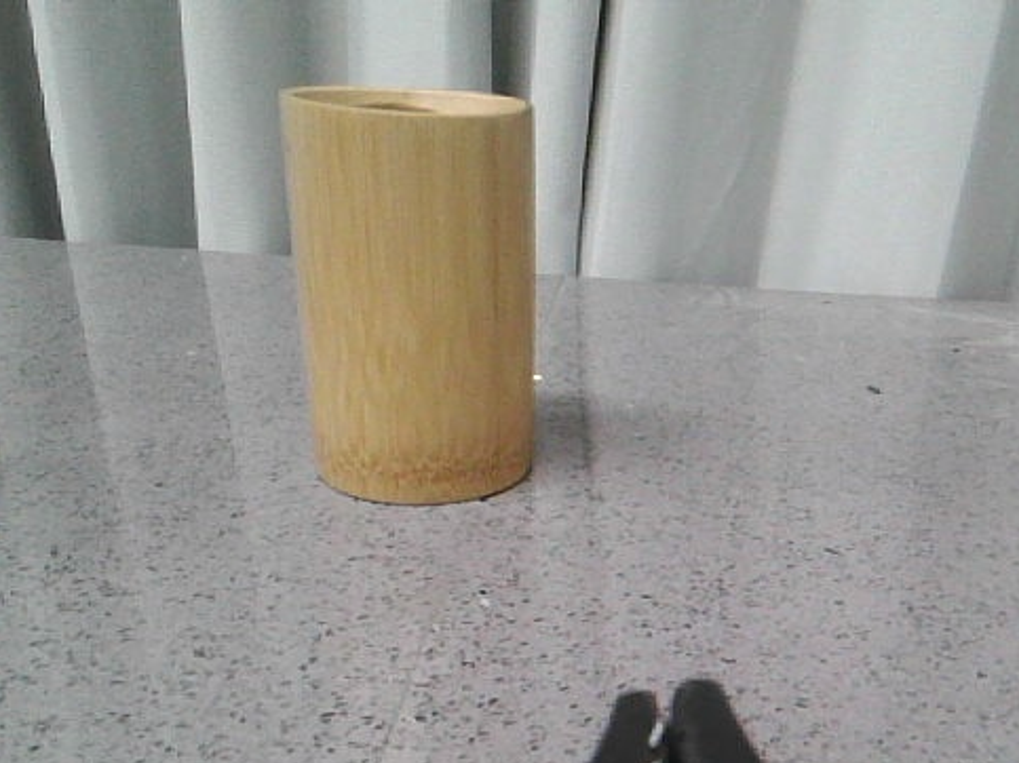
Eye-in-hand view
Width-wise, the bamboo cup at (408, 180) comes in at 2.9 inches.
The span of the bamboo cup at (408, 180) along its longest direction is 5.8 inches.
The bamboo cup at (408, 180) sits 12.1 inches from the camera.
